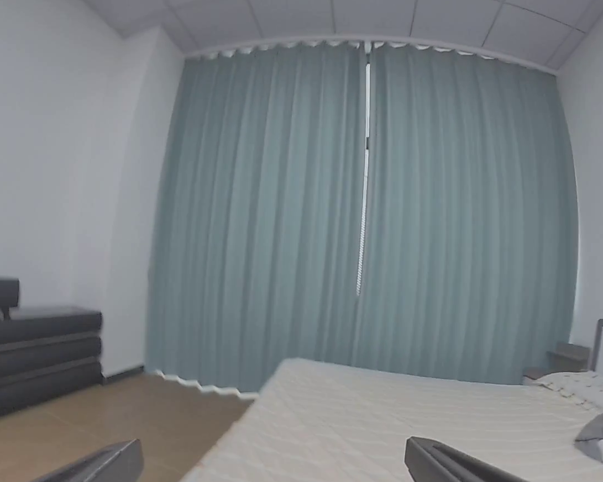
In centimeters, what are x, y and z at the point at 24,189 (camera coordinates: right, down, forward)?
(-175.4, -44.2, 138.0)

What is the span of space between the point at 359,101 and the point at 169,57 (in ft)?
5.511

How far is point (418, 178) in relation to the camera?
1.973 metres

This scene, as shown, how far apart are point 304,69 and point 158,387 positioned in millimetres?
2750

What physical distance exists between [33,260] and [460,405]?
2.597 metres

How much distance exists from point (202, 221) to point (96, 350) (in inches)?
48.61

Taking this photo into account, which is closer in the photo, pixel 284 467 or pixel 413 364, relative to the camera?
pixel 284 467

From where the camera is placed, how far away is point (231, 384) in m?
1.894

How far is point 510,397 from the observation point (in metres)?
1.131

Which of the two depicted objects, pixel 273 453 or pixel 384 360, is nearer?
pixel 273 453

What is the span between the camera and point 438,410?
95.0 cm

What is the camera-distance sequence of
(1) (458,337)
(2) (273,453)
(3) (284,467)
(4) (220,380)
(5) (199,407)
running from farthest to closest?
1. (4) (220,380)
2. (1) (458,337)
3. (5) (199,407)
4. (2) (273,453)
5. (3) (284,467)

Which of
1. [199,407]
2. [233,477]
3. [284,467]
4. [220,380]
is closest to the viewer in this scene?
[233,477]

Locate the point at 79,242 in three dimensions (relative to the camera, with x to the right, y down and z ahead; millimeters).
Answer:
(-1642, -64, 1798)

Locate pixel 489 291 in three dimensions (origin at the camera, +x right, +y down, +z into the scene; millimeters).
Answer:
(1285, 287, 1763)

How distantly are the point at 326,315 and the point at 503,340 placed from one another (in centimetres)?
126.1

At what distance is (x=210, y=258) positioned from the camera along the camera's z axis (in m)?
2.090

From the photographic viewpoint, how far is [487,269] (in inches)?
70.48

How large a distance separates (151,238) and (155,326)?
73.0 centimetres

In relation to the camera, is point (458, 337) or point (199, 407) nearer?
point (199, 407)

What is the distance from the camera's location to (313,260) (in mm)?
1977

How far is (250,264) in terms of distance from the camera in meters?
2.034

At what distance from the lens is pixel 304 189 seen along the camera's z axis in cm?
207.7
